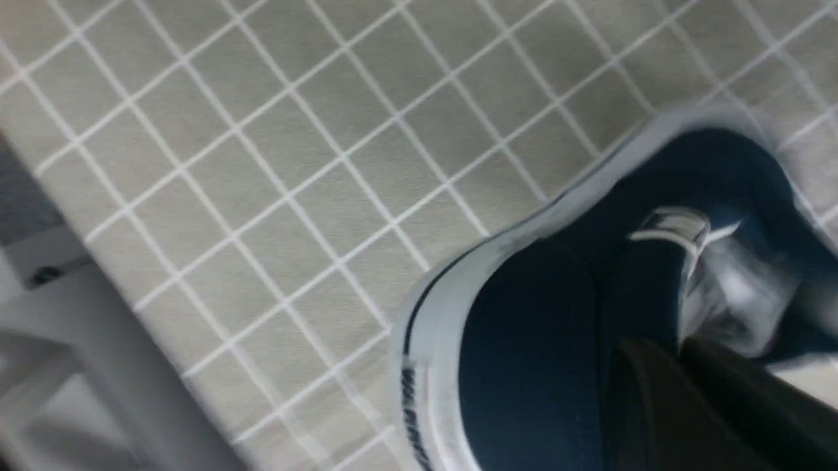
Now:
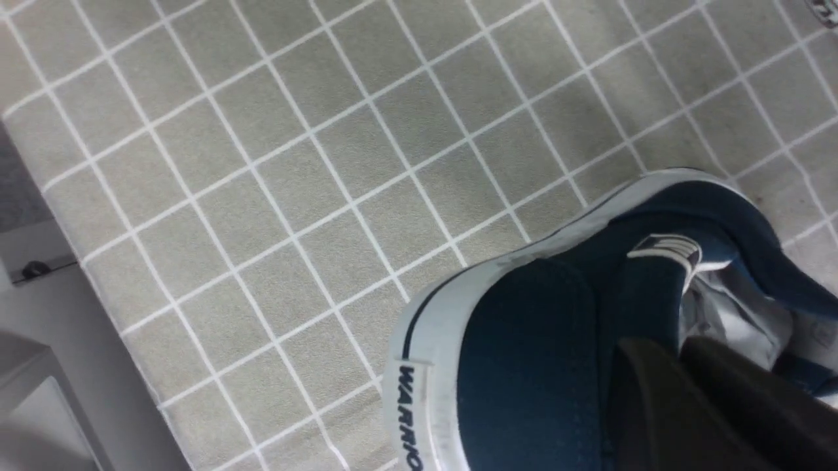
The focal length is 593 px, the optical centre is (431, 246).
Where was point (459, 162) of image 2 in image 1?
[445, 101]
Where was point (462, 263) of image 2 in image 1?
[460, 204]
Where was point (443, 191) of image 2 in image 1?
[432, 132]
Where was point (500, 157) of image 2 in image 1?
[486, 90]
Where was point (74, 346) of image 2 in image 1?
[91, 339]
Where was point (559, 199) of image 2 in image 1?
[551, 127]
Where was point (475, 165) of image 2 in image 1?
[462, 101]
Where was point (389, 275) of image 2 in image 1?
[388, 223]
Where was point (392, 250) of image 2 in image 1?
[388, 198]
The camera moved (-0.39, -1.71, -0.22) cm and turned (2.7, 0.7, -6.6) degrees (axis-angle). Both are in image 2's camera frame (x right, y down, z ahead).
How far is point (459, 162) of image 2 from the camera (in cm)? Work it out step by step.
Same point in image 1: (445, 101)
Lens distortion: small
Without the rotation = (445, 101) rotated by (-2.7, -0.7, 6.6) degrees = (452, 132)
Parallax in y = 132 − 162 = -30 px
Pixels from centre = 132 − 246 = -114 px
Depth = (focal length × move down − pixels from centre × move ahead) ÷ parallax = (593 × (-1.71) − (-114) × (-0.22)) ÷ (-30) = (-1014.03 − 25.08) ÷ (-30) = -1039.11 ÷ (-30) = 34.6 cm
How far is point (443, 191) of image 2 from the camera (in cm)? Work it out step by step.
Same point in image 1: (432, 132)
Lens distortion: small
Without the rotation = (432, 132) rotated by (-2.7, -0.7, 6.6) degrees = (436, 161)
Parallax in y = 161 − 191 = -30 px
Pixels from centre = 161 − 246 = -85 px
Depth = (focal length × move down − pixels from centre × move ahead) ÷ parallax = (593 × (-1.71) − (-85) × (-0.22)) ÷ (-30) = (-1014.03 − 18.7) ÷ (-30) = -1032.73 ÷ (-30) = 34.4 cm
